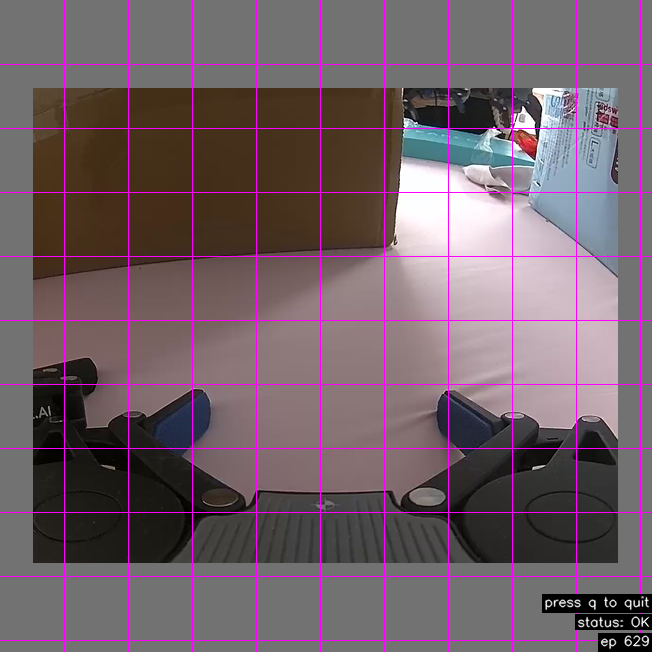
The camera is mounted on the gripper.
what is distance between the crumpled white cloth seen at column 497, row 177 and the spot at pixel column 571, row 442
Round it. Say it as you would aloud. Forty-five centimetres
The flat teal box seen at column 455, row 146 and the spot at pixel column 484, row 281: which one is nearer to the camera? The spot at pixel column 484, row 281
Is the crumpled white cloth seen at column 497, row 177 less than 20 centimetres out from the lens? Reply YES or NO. NO
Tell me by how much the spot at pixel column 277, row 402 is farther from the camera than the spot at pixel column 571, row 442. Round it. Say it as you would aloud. Nine centimetres
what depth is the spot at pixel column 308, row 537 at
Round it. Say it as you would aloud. Five centimetres
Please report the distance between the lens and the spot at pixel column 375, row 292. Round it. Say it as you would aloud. Twenty-three centimetres
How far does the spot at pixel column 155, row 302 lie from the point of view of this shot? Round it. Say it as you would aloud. Twenty-two centimetres
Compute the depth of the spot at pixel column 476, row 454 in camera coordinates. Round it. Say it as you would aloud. Seven centimetres
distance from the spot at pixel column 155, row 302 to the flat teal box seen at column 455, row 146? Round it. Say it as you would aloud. Forty-nine centimetres
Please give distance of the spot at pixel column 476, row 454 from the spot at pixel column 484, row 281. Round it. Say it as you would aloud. Twenty centimetres
